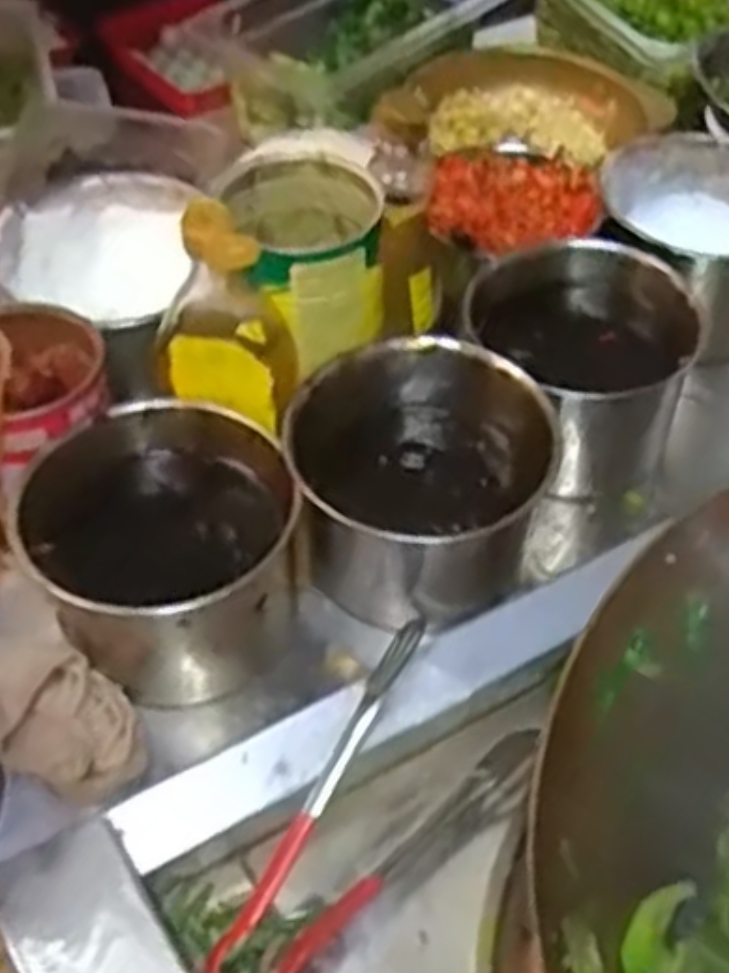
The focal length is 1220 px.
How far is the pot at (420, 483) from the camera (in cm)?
74.1
